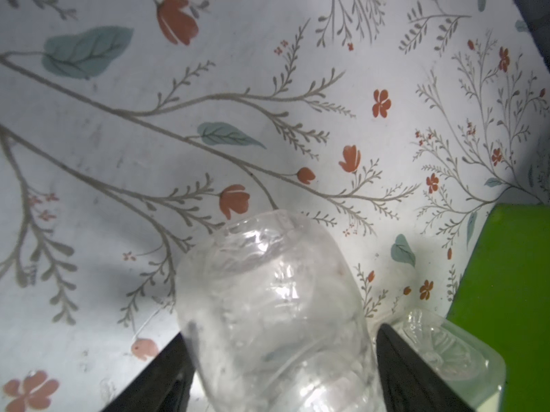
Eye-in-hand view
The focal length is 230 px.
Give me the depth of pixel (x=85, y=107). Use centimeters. 9 centimeters.
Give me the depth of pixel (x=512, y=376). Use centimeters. 15 centimeters.
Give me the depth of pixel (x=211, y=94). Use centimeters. 11 centimeters.
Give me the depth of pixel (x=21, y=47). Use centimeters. 8 centimeters.
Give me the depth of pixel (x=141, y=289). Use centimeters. 10 centimeters.
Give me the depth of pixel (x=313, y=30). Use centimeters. 12 centimeters.
